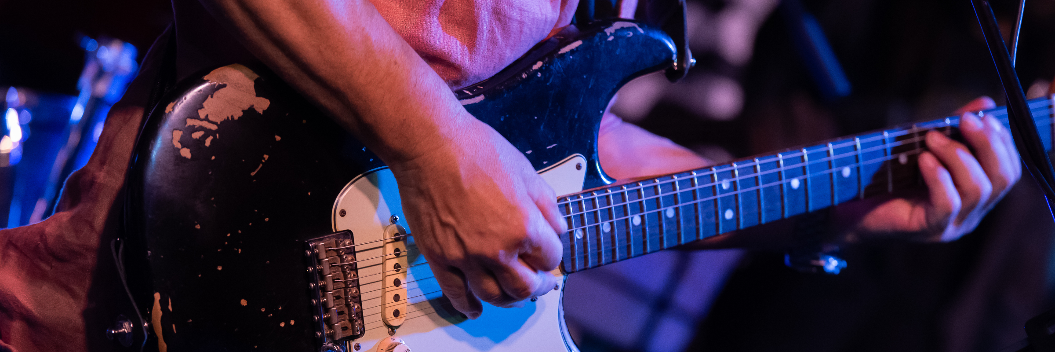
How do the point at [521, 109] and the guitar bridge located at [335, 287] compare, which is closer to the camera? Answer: The guitar bridge located at [335, 287]
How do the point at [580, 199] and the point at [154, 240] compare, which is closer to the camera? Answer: The point at [154, 240]
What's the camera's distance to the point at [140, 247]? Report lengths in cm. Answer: 37.5 cm
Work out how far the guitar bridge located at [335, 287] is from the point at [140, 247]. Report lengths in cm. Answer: 12.6 cm
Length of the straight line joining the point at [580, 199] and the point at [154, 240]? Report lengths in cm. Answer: 32.4 cm
